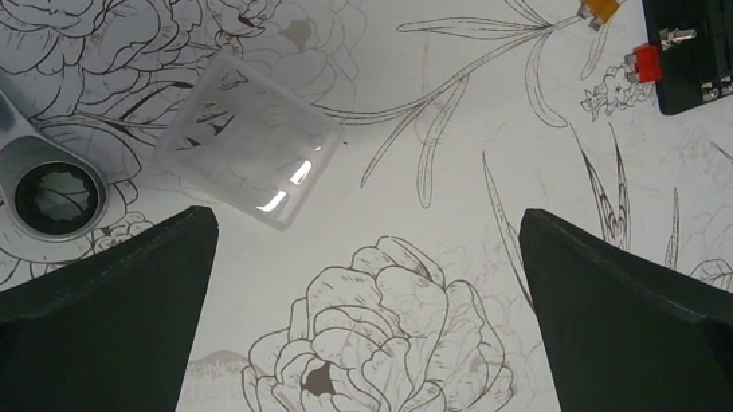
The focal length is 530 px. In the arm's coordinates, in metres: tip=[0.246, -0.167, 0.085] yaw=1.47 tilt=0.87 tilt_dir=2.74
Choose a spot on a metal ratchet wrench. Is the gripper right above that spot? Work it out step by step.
Metal ratchet wrench: pixel (54, 192)
Going straight down, the gripper lands at: (294, 185)
Gap right in the picture ≈ -0.092 m
Gap up in the picture ≈ 0.001 m
Picture right, in the arm's axes = (cos(yaw), sin(yaw)) = (cos(1.47), sin(1.47)) = (0.101, 0.995)
Picture up, in the arm's axes = (-sin(yaw), cos(yaw)) = (-0.995, 0.101)
Move = gap right * picture right + gap up * picture up = -0.092 * (0.101, 0.995) + 0.001 * (-0.995, 0.101) = (-0.010, -0.091) m
Target = tip + move = (0.246, -0.167) + (-0.010, -0.091) = (0.236, -0.258) m
Distance to move = sqrt((-0.010)^2 + (-0.091)^2) = 0.092 m
Lined up (within 0.02 m)? 0.092 >= 0.02, so no
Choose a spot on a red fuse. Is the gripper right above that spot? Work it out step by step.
Red fuse: pixel (645, 65)
Going straight down, the gripper lands at: (294, 185)
Gap right in the picture ≈ 0.191 m
Gap up in the picture ≈ 0.059 m
Picture right, in the arm's axes = (cos(yaw), sin(yaw)) = (cos(1.47), sin(1.47)) = (0.101, 0.995)
Picture up, in the arm's axes = (-sin(yaw), cos(yaw)) = (-0.995, 0.101)
Move = gap right * picture right + gap up * picture up = 0.191 * (0.101, 0.995) + 0.059 * (-0.995, 0.101) = (-0.039, 0.196) m
Target = tip + move = (0.246, -0.167) + (-0.039, 0.196) = (0.207, 0.029) m
Distance to move = sqrt((-0.039)^2 + 0.196^2) = 0.200 m
Lined up (within 0.02 m)? 0.200 >= 0.02, so no
